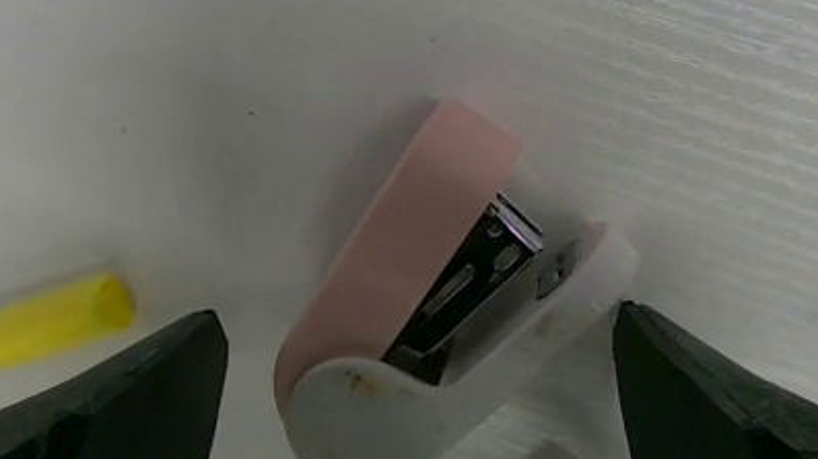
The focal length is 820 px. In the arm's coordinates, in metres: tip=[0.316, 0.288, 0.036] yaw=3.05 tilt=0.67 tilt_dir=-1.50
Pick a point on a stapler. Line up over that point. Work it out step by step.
Stapler: pixel (444, 299)
Going straight down, the gripper lands at: (418, 327)
Offset right in the image ≈ 0.006 m
Offset up in the image ≈ 0.009 m
Image right, in the arm's axes = (cos(yaw), sin(yaw)) = (cos(3.05), sin(3.05)) = (-0.996, 0.091)
Image up, in the arm's axes = (-sin(yaw), cos(yaw)) = (-0.091, -0.996)
Move = offset right · image right + offset up · image up = 0.006 · (-0.996, 0.091) + 0.009 · (-0.091, -0.996) = (-0.007, -0.008) m
Target = tip + move = (0.316, 0.288) + (-0.007, -0.008) = (0.309, 0.280) m
Length of the move = √((-0.007)² + (-0.008)²) = 0.011 m
Lined up already (within 0.02 m)? 0.011 < 0.02, so yes
